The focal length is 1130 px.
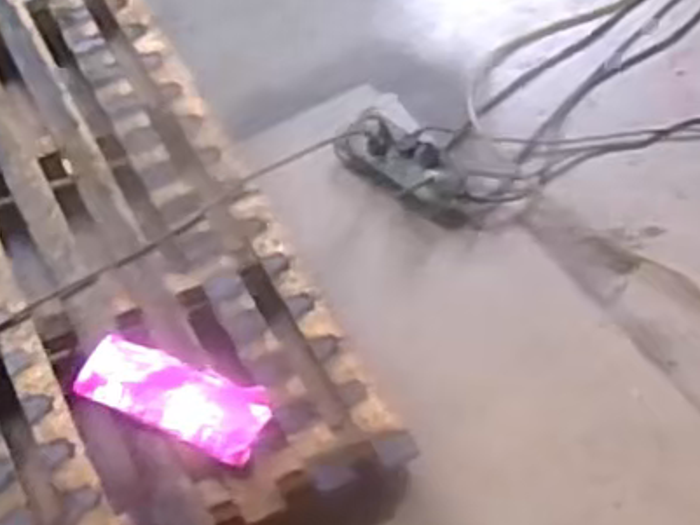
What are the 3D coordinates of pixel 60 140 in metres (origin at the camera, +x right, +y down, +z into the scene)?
(-0.500, -0.212, 1.924)

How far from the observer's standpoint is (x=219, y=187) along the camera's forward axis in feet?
5.90

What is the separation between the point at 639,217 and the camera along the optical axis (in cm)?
195.6

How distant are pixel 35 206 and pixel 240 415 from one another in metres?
0.55

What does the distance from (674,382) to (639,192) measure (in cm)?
34.4

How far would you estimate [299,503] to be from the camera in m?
1.57

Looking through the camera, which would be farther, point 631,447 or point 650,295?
point 650,295

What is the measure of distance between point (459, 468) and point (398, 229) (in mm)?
428

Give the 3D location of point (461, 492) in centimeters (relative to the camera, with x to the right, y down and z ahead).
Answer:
(15.6, 32.7, 161.9)

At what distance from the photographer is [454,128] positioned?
206.6 centimetres

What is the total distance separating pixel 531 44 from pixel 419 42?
0.21 metres

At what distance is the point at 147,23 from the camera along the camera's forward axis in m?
2.10

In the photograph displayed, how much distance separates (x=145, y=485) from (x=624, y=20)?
4.397ft

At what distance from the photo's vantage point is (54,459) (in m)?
1.55

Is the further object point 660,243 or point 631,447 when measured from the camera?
point 660,243

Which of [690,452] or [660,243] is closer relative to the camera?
[690,452]

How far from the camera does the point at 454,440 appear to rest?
165.8 cm

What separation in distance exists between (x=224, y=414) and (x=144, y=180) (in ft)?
1.58

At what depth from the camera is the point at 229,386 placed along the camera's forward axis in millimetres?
1608

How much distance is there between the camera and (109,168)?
1899mm

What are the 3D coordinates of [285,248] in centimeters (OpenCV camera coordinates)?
(-10.3, -2.2, 178.3)
